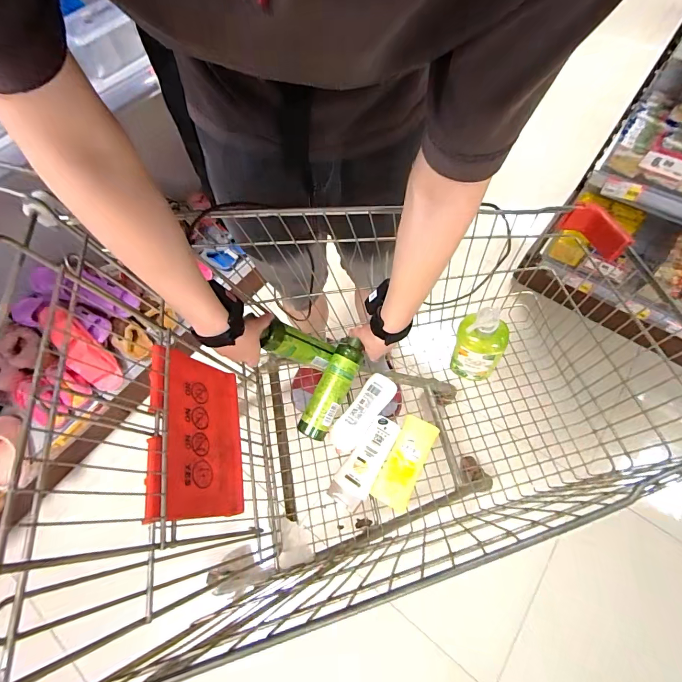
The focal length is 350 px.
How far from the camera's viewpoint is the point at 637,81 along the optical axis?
1.095 metres

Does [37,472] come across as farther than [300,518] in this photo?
Yes

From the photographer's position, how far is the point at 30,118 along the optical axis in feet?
0.813

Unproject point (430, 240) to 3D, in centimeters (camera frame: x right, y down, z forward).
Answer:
(9.5, -10.6, 36.9)

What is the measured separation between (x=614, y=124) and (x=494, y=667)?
161.8 cm

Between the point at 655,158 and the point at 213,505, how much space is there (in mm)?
1214

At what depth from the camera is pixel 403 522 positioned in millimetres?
602

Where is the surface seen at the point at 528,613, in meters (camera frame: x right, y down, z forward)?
(0.478, 0.694, 0.887)

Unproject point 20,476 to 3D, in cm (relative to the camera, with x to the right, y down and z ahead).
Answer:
(-77.4, 32.8, 83.9)

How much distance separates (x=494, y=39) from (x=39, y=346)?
50.94 inches

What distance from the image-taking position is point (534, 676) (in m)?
0.802

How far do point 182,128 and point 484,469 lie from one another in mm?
730

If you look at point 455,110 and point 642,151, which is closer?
point 455,110

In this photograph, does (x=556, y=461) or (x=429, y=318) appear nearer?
(x=556, y=461)

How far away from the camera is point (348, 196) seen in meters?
0.560

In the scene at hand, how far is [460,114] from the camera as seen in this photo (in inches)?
10.09

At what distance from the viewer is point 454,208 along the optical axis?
330 mm

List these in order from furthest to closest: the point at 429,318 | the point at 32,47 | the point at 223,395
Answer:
the point at 429,318 → the point at 223,395 → the point at 32,47

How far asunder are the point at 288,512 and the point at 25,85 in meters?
0.664

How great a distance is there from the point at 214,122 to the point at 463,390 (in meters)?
0.611

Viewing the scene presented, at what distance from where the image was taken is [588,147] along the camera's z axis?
1.236 m

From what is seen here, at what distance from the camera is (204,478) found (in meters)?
0.459

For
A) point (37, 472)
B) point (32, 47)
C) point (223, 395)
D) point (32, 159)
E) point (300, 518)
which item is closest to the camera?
point (32, 47)
